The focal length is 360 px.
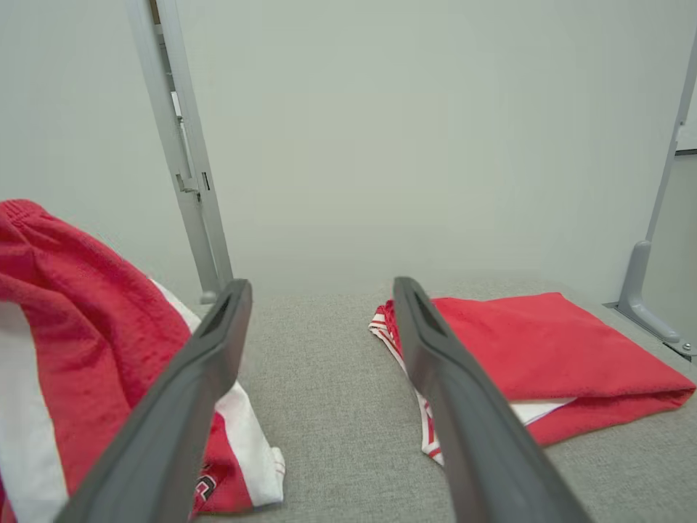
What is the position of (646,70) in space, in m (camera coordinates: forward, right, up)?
(0.727, 0.575, 0.368)

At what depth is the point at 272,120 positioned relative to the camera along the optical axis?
0.65 metres

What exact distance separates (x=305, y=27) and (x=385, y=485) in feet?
2.20

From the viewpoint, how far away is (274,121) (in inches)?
25.78

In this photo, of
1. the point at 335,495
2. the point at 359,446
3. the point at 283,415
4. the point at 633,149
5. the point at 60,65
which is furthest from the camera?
the point at 633,149

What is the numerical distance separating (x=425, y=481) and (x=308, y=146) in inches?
23.21

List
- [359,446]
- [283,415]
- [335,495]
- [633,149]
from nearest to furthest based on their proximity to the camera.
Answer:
[335,495], [359,446], [283,415], [633,149]

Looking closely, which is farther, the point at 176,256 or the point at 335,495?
the point at 176,256

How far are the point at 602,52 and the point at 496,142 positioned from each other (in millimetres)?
246

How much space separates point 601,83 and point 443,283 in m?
0.56

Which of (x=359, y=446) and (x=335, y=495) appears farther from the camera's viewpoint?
(x=359, y=446)

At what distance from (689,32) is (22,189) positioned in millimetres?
1332

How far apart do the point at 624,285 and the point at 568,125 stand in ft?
1.44

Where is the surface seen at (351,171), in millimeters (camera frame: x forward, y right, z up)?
(714, 4, 178)

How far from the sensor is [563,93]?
71.9 centimetres

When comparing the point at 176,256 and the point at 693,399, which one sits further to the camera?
the point at 176,256

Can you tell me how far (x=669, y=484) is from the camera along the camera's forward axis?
233 mm

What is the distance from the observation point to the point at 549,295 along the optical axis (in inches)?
16.10

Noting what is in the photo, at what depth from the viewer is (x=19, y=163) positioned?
2.017 ft

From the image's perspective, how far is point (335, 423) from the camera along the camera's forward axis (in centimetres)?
27.4

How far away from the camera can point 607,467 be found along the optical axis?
0.801 ft

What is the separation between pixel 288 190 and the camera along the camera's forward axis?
70.9 centimetres

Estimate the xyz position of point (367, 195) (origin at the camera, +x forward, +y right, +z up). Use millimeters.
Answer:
(738, 37, 135)
